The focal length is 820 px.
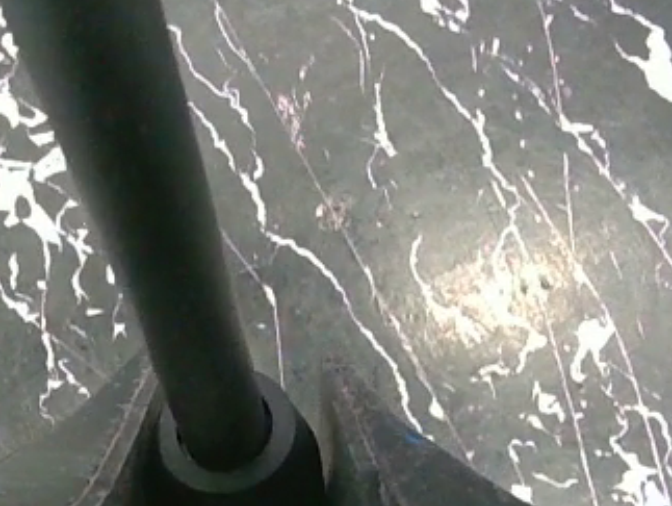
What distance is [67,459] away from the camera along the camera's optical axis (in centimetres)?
8.9

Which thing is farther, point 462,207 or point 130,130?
point 462,207

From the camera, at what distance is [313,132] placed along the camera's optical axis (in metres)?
0.288

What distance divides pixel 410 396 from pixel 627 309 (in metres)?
0.076

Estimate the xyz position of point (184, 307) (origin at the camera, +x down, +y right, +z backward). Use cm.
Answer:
(0.6, -1.6, -8.7)

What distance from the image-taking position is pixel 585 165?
0.288 m

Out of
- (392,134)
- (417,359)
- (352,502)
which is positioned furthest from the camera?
(392,134)

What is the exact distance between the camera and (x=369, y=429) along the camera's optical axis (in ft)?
0.341

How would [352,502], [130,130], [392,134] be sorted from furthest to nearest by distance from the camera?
[392,134]
[352,502]
[130,130]

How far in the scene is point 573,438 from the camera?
264 millimetres

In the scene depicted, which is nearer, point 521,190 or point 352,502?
point 352,502

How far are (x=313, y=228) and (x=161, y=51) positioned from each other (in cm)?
21.3

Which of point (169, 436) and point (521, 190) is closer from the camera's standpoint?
point (169, 436)

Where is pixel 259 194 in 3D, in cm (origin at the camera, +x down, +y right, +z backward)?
(-2.0, -2.7, -28.2)

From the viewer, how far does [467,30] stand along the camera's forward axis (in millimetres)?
300

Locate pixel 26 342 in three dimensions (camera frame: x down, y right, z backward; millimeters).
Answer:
(30, -105, -266)

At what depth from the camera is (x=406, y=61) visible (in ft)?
0.972

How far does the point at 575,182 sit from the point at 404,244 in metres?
0.062

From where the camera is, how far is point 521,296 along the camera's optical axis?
27.5cm

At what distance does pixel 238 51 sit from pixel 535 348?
0.481ft

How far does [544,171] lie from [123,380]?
20.1cm

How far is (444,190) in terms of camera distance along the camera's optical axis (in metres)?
0.284

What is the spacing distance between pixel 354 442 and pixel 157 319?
31 mm
